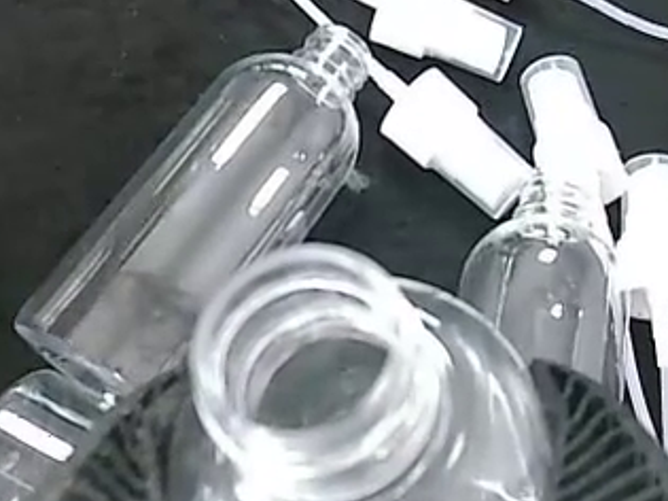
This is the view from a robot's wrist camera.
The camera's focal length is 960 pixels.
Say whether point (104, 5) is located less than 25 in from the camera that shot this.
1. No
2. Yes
2.
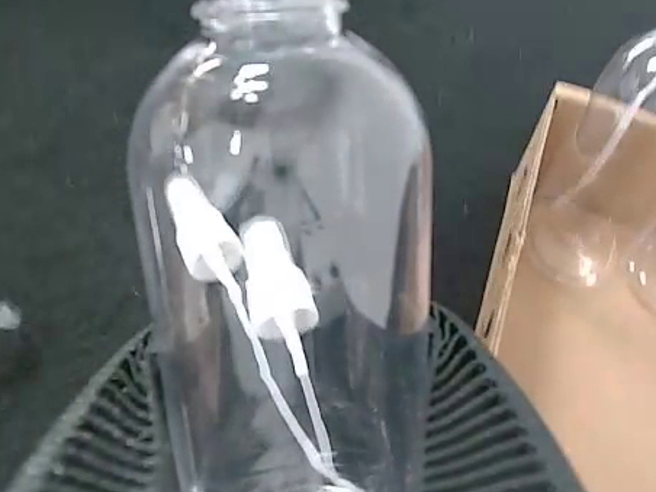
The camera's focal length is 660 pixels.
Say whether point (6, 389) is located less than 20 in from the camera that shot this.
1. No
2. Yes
2.
